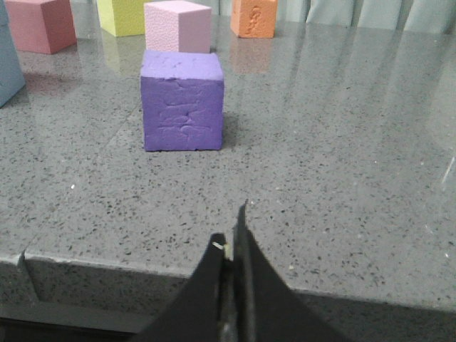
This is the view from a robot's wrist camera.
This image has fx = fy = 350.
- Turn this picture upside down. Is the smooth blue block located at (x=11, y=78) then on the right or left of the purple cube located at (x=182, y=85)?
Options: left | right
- right
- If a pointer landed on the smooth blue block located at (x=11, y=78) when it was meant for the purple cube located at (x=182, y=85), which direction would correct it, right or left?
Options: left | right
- right
